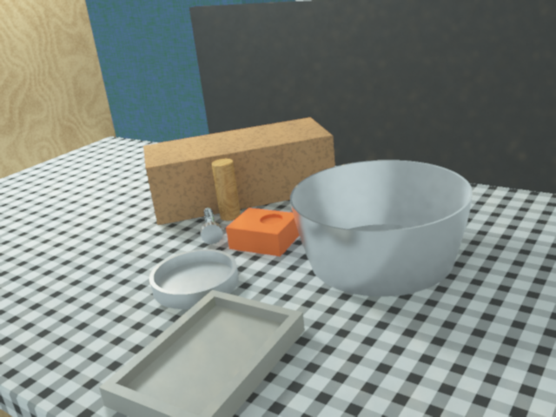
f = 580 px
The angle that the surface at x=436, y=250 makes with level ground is 79 deg.
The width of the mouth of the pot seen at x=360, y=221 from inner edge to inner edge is 16 cm.
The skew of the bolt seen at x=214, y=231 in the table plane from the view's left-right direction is 80 deg.
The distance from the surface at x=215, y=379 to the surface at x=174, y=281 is 16 cm.
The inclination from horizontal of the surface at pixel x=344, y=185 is 80 deg.
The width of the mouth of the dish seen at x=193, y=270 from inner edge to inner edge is 8 cm.
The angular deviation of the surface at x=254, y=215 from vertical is 89 deg.
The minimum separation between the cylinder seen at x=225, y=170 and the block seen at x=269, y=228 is 3 cm.
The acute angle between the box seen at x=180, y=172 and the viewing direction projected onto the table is 79 deg.
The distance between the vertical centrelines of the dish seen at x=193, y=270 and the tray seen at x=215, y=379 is 12 cm.
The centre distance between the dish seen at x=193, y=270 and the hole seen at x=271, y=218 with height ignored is 11 cm.
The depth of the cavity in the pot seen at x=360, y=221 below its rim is 7 cm.
